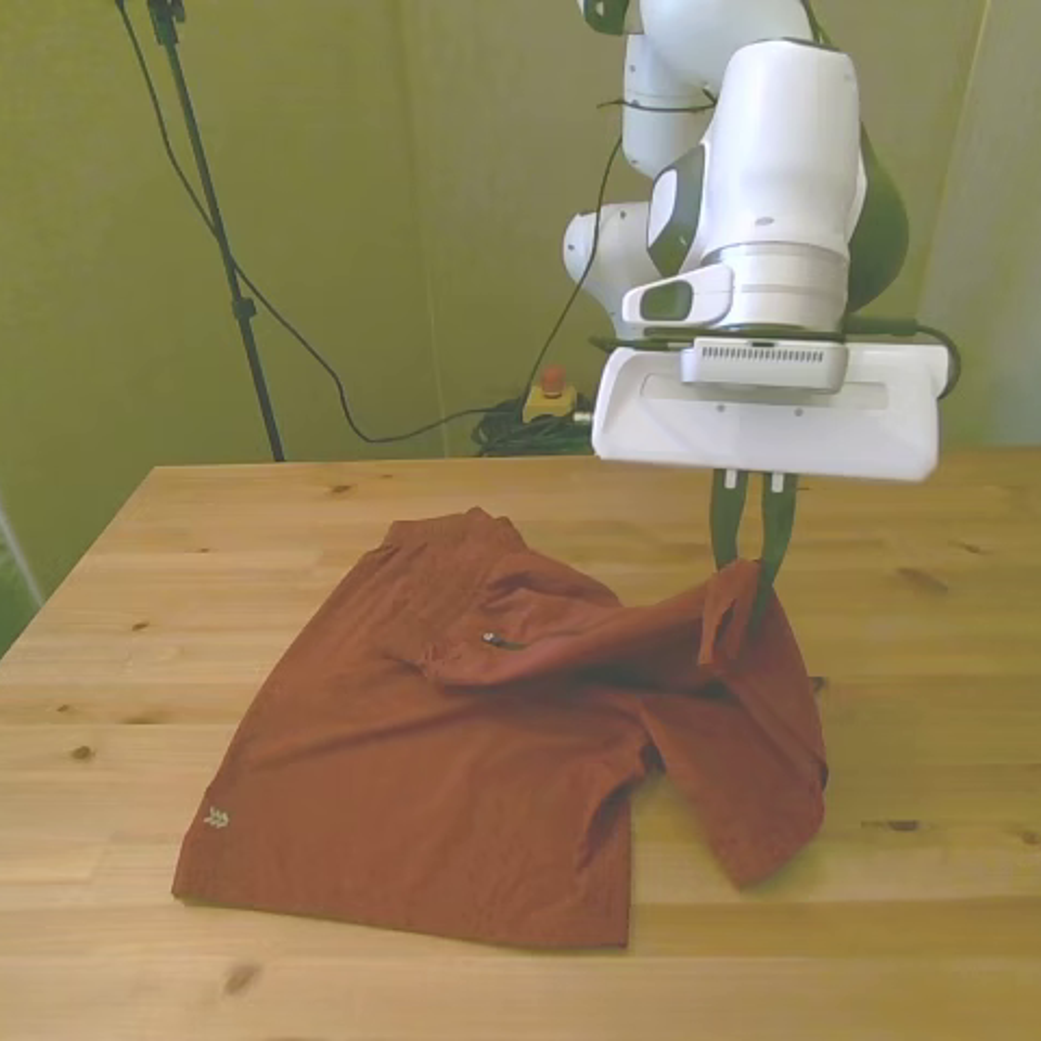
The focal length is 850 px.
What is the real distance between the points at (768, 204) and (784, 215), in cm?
1.1
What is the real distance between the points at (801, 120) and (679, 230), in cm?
9.7
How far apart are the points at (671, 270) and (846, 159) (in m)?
0.133
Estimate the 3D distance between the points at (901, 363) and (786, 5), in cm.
34.3
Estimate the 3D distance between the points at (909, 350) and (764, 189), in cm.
12.1
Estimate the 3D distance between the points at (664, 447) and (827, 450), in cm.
9.3
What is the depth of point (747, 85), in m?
0.482
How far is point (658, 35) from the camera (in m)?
0.667
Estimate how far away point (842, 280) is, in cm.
48.3
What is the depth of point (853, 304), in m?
0.592
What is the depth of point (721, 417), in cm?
50.1
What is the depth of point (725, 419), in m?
0.500
